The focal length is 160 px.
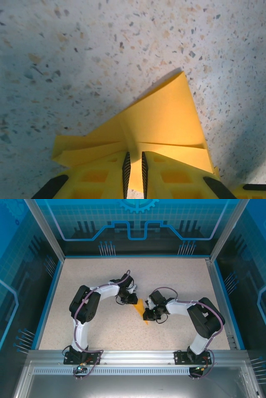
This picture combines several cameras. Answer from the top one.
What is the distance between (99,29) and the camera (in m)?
0.069

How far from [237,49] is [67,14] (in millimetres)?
110

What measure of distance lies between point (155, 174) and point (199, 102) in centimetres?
6.4

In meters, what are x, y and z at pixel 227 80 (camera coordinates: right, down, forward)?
(0.068, -0.013, 0.115)

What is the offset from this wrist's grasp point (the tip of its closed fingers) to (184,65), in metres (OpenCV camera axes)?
(0.029, -0.054, 0.002)

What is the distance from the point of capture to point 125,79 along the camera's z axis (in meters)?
0.081

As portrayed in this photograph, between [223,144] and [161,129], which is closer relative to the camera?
[161,129]

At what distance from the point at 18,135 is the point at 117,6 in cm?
6.9

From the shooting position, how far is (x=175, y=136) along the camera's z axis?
10.5 centimetres

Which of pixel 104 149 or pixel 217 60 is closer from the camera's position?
pixel 104 149

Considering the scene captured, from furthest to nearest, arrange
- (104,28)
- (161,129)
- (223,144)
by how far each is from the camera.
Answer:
(223,144) → (161,129) → (104,28)

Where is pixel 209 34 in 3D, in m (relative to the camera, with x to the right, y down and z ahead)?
(0.046, -0.039, 0.097)

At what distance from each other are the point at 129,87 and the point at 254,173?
185 mm

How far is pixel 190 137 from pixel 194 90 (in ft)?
0.107

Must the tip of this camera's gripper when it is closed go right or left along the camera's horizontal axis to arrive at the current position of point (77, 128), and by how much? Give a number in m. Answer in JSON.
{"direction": "left", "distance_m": 0.028}

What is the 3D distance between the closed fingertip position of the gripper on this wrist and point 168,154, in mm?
26

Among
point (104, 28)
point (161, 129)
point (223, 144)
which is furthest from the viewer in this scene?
point (223, 144)

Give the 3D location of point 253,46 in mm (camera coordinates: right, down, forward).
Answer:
(89, -39, 118)

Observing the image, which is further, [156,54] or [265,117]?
[265,117]

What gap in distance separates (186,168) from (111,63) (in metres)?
0.057

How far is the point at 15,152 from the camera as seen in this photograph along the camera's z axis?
68mm

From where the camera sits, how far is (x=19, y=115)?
65mm

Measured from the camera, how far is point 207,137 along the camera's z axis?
122mm

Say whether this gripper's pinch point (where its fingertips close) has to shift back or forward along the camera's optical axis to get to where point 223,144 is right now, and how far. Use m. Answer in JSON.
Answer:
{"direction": "forward", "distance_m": 0.041}

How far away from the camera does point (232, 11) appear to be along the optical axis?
0.100 meters

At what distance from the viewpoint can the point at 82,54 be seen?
69 mm

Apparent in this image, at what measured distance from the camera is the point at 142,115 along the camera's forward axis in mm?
89
